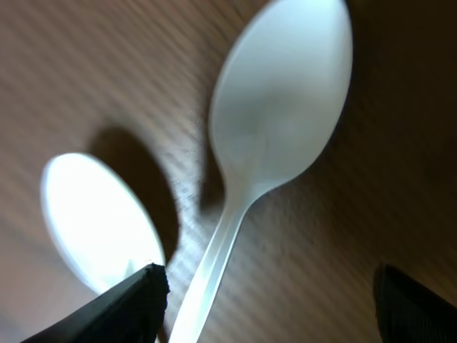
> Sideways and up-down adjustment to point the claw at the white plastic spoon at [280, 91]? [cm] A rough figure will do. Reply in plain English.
Move 0 centimeters to the right and 5 centimeters up to align with the white plastic spoon at [280, 91].
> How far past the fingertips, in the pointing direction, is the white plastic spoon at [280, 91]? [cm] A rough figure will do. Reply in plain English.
About 2 centimeters along the axis.
